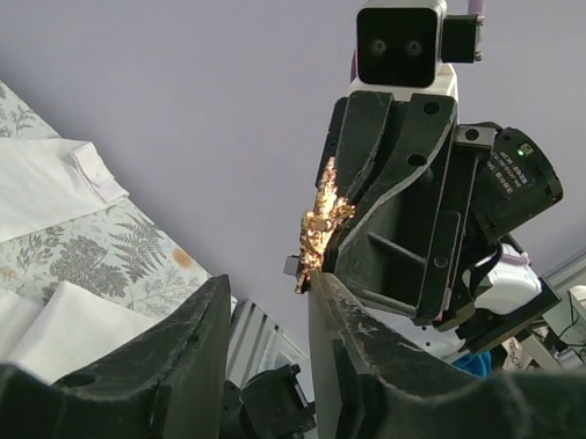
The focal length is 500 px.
Point x=124, y=305 is at a depth of 66 centimeters.
Relative to point x=533, y=190, point x=272, y=364 is further back by 53 centimeters.
The photo places point x=457, y=243 at a depth of 23 centimeters.
